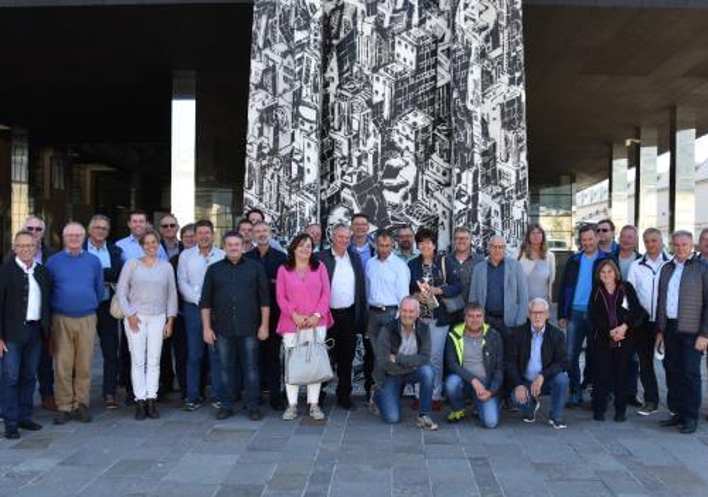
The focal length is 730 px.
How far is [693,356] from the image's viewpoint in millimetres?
6437

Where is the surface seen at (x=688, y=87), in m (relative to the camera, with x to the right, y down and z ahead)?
(7.33, -3.53, 15.87)

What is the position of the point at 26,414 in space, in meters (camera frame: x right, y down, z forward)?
(-2.85, 1.44, 6.37)

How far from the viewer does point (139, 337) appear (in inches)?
266

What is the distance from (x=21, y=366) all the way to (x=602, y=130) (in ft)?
64.0

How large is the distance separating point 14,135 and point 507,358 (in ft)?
66.8

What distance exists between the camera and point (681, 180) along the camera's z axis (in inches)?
758

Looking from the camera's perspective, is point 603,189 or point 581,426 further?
point 603,189

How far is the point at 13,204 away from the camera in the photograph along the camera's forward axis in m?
23.4

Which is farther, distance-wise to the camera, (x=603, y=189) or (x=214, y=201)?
(x=603, y=189)

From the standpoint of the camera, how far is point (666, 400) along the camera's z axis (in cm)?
775

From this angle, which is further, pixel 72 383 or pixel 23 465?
pixel 72 383

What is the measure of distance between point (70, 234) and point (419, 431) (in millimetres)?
3582

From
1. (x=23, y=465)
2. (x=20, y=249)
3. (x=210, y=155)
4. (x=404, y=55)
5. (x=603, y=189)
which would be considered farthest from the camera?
(x=603, y=189)

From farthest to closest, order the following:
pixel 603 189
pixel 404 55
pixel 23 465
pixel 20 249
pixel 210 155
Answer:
1. pixel 603 189
2. pixel 210 155
3. pixel 404 55
4. pixel 20 249
5. pixel 23 465

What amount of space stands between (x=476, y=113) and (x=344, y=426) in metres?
4.33

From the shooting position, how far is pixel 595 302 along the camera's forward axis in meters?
6.82

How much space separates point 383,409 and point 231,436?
141 centimetres

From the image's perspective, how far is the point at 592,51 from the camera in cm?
1331

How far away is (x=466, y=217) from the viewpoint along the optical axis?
8.89 m

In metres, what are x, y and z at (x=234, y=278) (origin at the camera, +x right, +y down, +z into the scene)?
(-1.11, 0.28, 6.80)

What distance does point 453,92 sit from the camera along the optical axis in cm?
901

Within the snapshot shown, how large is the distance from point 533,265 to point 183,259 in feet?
11.6
